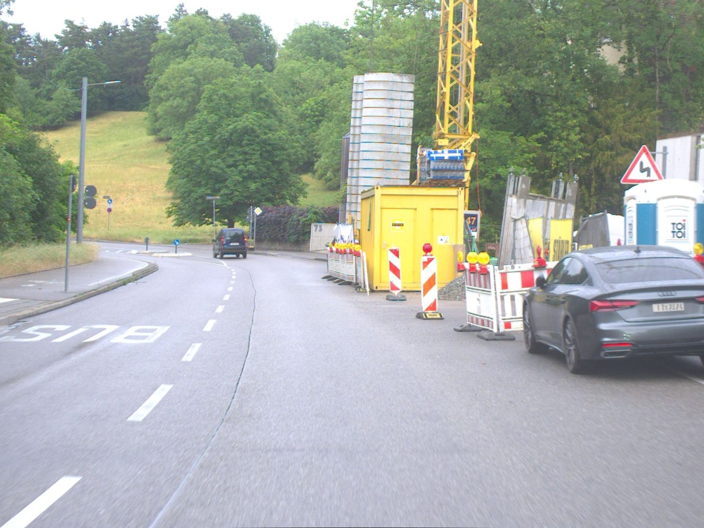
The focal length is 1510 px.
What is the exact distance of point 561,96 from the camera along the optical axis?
55.2 metres

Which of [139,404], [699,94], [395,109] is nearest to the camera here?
[139,404]

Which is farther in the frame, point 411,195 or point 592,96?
point 592,96

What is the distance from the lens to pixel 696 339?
16.1 m

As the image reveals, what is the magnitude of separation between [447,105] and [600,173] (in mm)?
6447

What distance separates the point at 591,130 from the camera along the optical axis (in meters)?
55.5

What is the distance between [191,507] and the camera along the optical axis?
853 cm

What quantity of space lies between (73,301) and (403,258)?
8.41 metres

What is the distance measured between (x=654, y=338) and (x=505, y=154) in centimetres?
3841

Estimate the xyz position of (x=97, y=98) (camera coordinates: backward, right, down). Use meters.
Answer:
(-75.25, -12.70, -8.21)

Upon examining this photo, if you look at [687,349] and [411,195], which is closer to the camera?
[687,349]

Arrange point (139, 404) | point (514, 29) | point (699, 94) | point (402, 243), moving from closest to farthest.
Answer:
1. point (139, 404)
2. point (402, 243)
3. point (514, 29)
4. point (699, 94)

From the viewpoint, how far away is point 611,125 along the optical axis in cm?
5672

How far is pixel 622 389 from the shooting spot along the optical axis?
15.8 m

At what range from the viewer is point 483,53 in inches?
2158

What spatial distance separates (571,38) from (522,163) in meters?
4.78

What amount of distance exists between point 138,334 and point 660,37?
38.6 m

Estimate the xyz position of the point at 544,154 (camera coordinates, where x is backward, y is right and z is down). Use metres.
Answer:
(-53.62, 6.83, -3.89)

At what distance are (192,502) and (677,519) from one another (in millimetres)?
2738

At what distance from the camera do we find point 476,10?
54.0 m

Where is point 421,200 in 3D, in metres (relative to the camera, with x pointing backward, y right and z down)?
(-40.97, 1.88, -1.70)

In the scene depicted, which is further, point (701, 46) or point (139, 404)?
point (701, 46)

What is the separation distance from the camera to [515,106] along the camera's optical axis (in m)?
60.8
